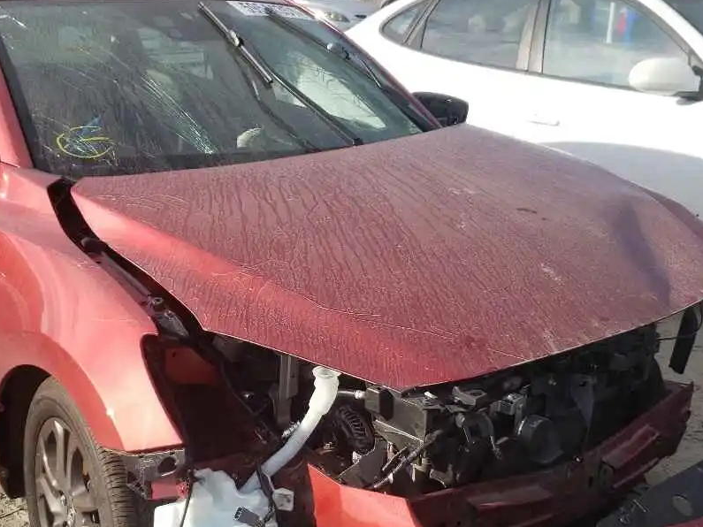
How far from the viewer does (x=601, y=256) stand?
2.80 metres

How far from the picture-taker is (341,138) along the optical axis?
3.55 metres

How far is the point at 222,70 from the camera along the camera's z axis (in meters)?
3.55

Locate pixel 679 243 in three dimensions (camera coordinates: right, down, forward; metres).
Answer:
(0.92, -0.05, 3.05)

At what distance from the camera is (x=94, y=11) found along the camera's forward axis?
3.53 meters

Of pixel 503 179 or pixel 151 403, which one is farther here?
pixel 503 179

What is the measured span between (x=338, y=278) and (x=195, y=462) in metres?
0.54

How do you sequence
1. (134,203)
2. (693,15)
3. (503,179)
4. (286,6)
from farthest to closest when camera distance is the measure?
(693,15) > (286,6) > (503,179) > (134,203)

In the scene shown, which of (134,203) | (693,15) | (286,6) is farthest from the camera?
(693,15)

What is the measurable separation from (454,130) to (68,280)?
5.66 ft

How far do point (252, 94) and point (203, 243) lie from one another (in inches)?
42.8

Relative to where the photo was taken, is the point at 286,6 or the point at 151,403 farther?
the point at 286,6

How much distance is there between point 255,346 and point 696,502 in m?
1.09

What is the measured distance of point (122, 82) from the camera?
330cm

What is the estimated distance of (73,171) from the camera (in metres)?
2.94

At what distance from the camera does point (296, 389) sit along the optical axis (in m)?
2.57

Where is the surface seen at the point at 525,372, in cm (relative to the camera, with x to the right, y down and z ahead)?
(43, 27, 262)

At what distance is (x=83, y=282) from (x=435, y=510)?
100 centimetres

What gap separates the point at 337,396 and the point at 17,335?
2.93 ft

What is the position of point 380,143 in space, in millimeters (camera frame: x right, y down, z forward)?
(95, -391, 3569)

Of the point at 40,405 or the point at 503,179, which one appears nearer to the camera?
the point at 40,405

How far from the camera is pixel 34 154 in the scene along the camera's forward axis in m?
2.96

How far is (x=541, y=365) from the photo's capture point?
8.80ft
